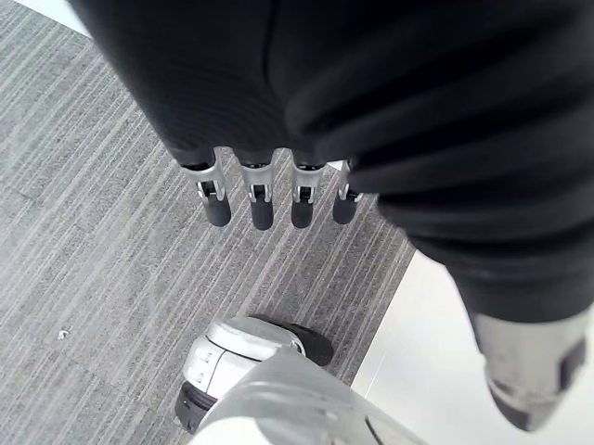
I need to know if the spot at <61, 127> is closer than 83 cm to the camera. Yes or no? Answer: yes
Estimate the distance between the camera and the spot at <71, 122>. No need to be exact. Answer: 58 cm
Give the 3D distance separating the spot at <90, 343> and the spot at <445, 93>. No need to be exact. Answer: 69 cm
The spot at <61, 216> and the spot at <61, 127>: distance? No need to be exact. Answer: 19 cm
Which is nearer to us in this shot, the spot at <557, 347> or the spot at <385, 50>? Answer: the spot at <385, 50>
